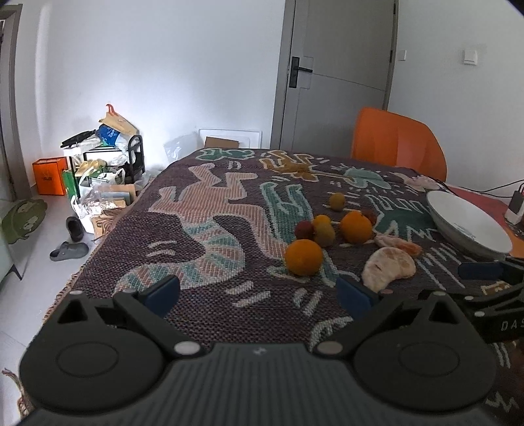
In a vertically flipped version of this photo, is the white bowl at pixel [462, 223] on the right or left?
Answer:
Right
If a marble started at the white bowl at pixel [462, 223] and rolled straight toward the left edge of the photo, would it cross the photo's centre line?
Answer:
Yes
